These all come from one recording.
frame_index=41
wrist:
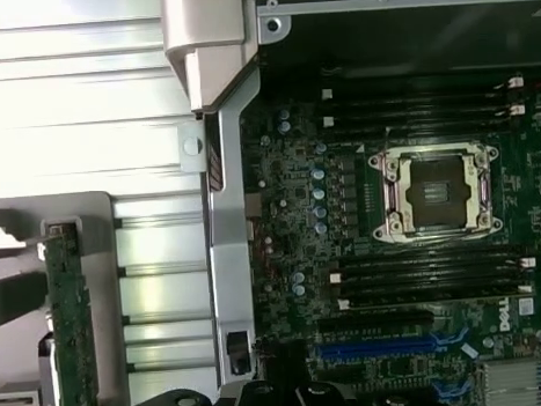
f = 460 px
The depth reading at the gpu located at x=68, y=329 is 11.6 inches.
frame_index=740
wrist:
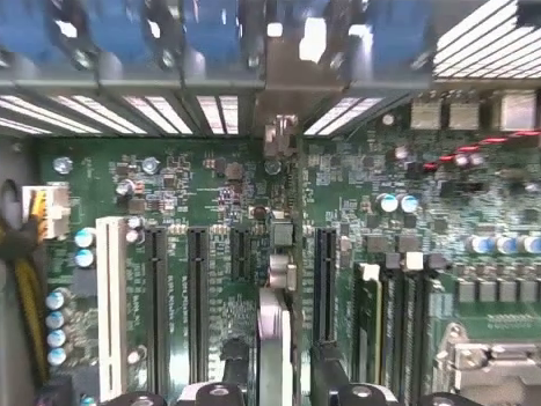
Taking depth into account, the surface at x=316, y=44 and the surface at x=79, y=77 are 2.3 inches apart.
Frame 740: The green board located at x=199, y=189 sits 8.6 inches from the camera.
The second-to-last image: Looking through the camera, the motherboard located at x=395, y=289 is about 13.8 inches away.
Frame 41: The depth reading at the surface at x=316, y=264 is 13.8 inches.
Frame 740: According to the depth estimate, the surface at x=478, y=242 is 8.8 inches from the camera.
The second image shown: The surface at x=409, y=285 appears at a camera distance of 8.7 inches.
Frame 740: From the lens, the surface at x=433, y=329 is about 8.9 inches away.
